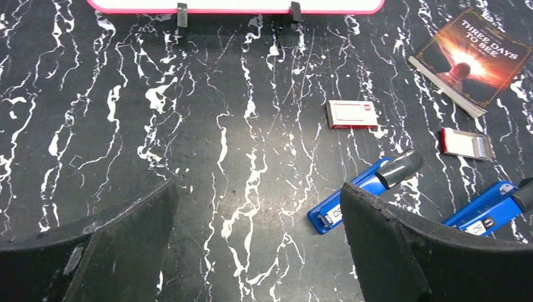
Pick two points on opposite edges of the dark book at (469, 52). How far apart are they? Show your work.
Real size ≈ 14.8 cm
Opposite edges: (442, 28), (508, 87)
Size in the image = √((508 − 442)² + (87 − 28)²) = 89 px
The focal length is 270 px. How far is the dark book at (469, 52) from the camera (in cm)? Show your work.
Depth = focal length × real size / size in the image = 270 × 14.8 / 89 = 44.9 cm
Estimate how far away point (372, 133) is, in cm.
39.4
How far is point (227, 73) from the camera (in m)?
0.390
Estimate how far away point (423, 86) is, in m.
0.442
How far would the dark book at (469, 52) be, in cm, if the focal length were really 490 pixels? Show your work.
Depth = focal length × real size / size in the image = 490 × 14.8 / 89 = 81.5 cm
